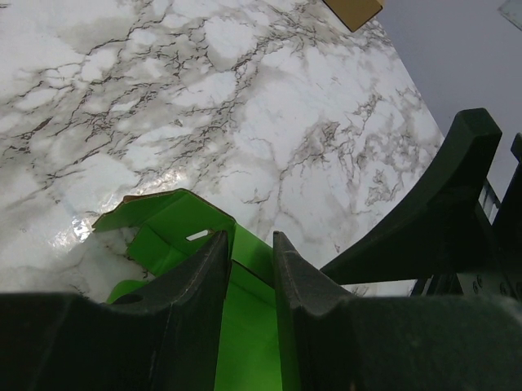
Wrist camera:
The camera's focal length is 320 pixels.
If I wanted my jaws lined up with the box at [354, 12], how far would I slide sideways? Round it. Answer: Right: 0.14 m
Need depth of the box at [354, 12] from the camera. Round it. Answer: Approx. 0.45 m
